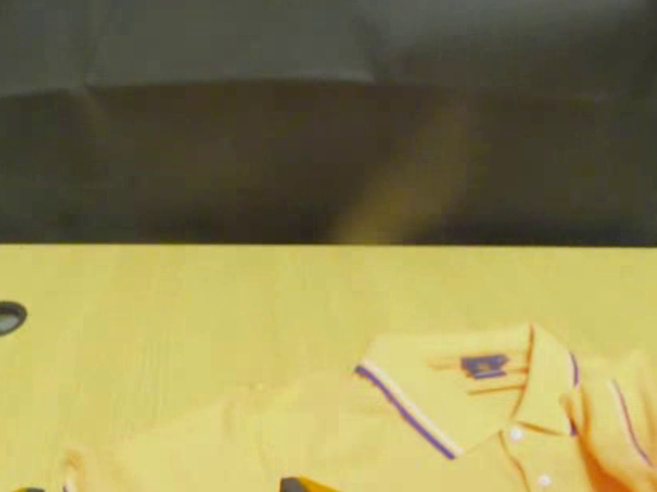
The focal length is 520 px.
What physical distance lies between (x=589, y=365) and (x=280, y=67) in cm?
43.3

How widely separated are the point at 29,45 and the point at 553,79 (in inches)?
23.34

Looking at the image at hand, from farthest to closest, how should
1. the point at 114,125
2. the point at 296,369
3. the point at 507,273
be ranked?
the point at 507,273
the point at 114,125
the point at 296,369

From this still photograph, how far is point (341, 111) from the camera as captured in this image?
53.6cm

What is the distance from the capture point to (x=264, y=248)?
565 mm

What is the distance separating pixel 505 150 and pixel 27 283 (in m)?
0.558

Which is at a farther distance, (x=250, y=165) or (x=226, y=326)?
(x=250, y=165)

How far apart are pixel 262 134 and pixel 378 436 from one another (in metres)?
0.362

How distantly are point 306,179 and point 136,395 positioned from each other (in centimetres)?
32.7

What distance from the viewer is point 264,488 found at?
0.271 m

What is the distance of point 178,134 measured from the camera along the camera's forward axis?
20.05 inches

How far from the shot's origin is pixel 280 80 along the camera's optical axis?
1.672ft

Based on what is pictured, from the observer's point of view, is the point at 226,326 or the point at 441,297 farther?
the point at 441,297

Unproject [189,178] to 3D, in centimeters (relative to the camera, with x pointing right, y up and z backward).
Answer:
(-14.7, 8.4, -53.3)

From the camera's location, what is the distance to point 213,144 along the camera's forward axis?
1.711 ft

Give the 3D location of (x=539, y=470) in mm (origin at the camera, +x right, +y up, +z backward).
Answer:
(154, -160, -293)

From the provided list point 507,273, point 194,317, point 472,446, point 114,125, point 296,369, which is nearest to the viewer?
point 472,446

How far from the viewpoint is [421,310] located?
1.574 ft

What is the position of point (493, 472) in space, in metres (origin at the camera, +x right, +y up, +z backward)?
(0.118, -0.157, -0.290)

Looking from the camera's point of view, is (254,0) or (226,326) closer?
(226,326)

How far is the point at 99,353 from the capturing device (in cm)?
36.3

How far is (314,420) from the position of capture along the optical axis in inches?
12.95

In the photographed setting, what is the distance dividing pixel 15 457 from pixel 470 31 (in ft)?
2.056
